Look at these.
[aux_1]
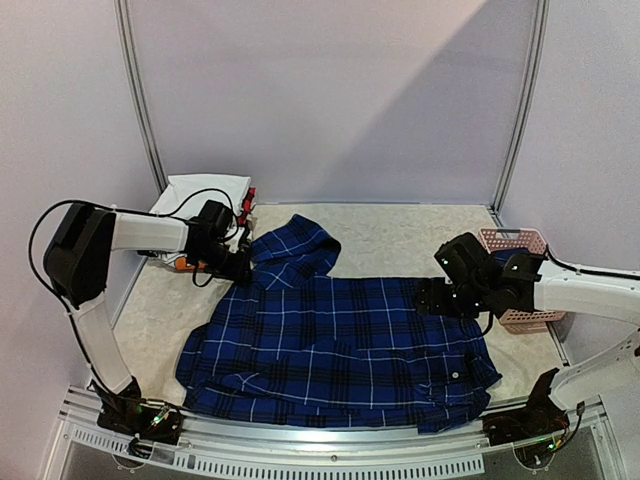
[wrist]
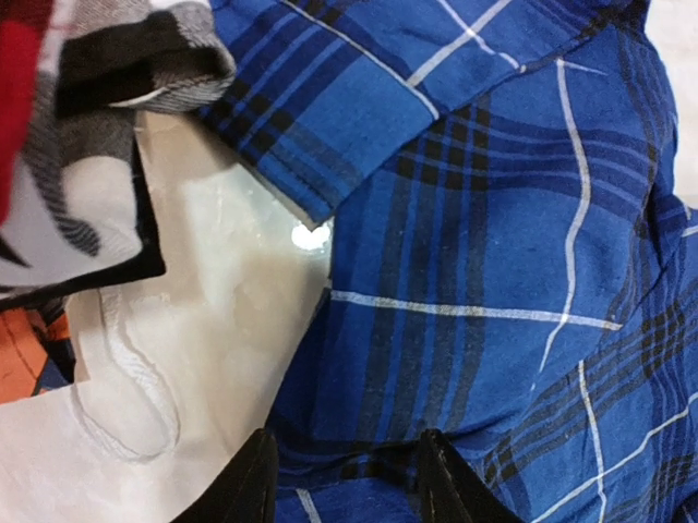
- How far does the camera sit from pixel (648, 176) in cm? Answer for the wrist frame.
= 11.6
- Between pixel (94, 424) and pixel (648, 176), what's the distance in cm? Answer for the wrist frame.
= 24.1
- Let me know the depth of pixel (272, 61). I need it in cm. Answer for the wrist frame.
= 11.1
